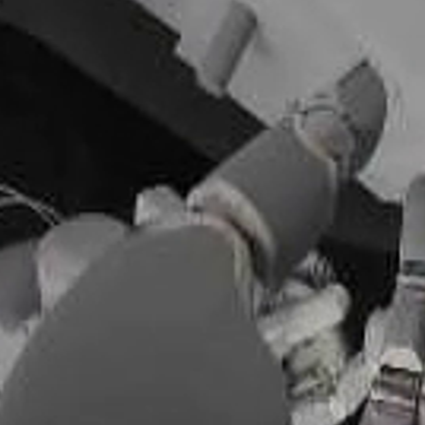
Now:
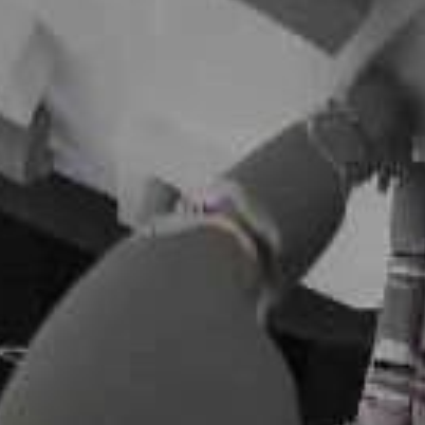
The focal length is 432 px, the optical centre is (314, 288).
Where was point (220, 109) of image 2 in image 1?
out of view
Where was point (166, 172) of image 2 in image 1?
out of view
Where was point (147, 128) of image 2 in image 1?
out of view
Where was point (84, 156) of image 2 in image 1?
out of view
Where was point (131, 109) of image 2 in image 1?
out of view
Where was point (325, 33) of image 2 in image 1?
out of view
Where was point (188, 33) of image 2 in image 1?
out of view
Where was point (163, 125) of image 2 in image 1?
out of view
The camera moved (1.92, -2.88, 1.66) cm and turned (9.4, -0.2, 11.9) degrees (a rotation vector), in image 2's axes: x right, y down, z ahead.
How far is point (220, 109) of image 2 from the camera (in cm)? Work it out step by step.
Same point in image 1: out of view, so can't triangulate
Depth by eye ≈ 14.0 cm
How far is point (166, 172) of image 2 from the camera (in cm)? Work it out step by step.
Same point in image 1: out of view, so can't triangulate
Depth by eye ≈ 19.0 cm
